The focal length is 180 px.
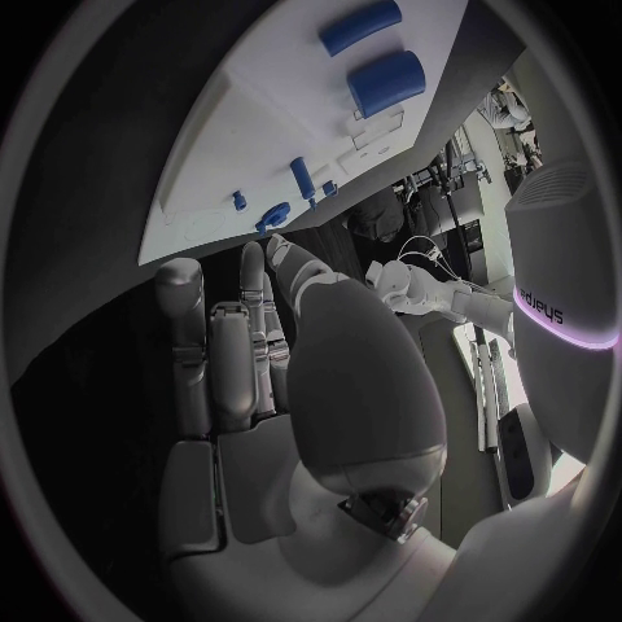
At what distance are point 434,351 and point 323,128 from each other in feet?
8.668

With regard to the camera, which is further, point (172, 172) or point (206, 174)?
point (206, 174)

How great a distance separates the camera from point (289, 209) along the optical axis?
0.315 meters

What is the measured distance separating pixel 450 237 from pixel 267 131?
10.536 feet

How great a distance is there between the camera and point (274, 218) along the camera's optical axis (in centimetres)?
30.8

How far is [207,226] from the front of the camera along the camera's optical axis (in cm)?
21.3

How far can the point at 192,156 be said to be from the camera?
8.9cm

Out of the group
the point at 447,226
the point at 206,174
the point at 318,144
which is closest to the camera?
the point at 206,174

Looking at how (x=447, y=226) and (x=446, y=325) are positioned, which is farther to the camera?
(x=446, y=325)

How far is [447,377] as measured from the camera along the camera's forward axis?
1664 millimetres

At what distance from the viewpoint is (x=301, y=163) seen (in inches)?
6.74

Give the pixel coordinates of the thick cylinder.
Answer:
(384, 80)

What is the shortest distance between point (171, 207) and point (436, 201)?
1916 mm

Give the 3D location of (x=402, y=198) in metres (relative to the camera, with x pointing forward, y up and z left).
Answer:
(1.445, 0.885, -0.947)

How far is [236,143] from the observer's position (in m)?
0.109

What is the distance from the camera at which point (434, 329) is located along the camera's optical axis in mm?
2272

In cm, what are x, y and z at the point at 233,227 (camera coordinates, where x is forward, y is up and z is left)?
(26.9, 11.3, 12.3)

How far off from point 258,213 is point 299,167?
129 millimetres
